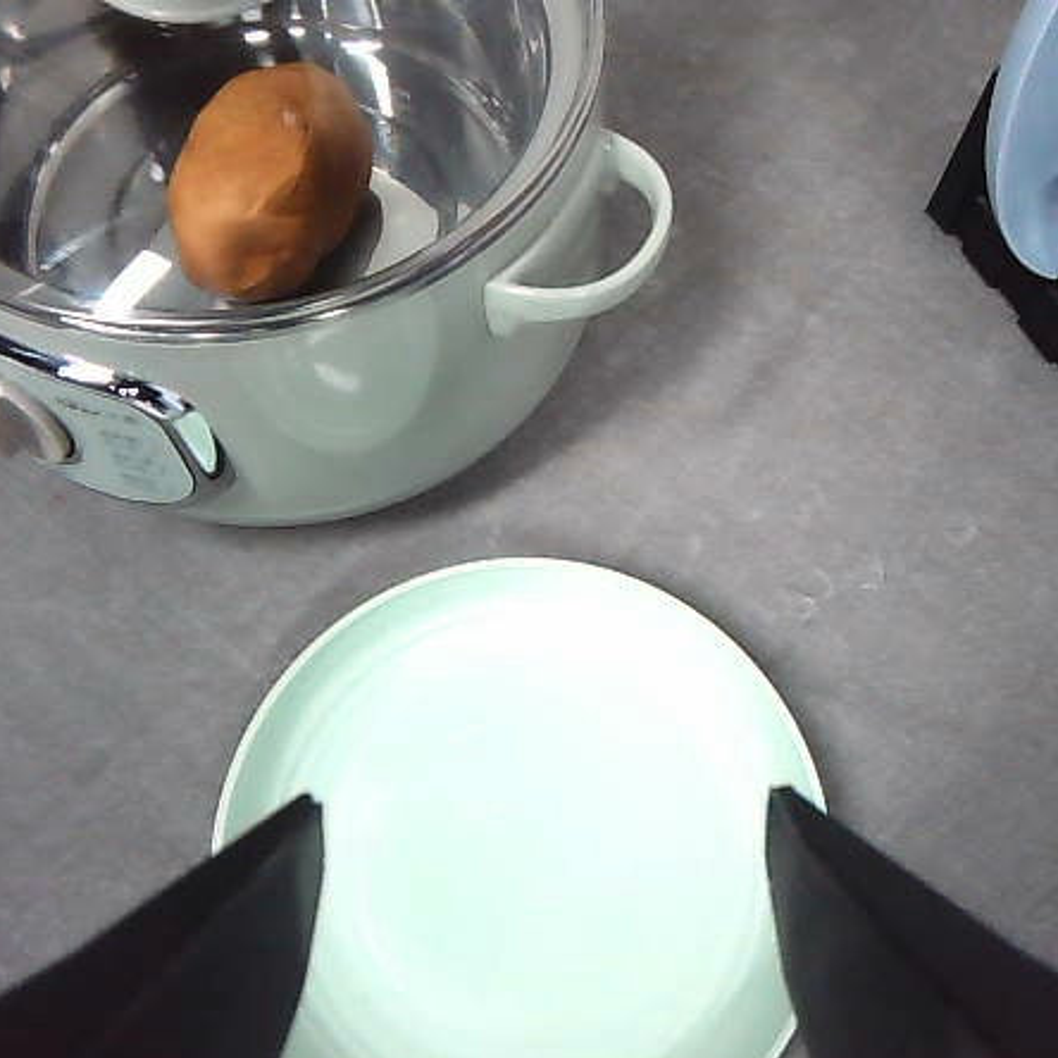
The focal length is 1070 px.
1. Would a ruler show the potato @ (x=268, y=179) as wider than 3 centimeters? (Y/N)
Y
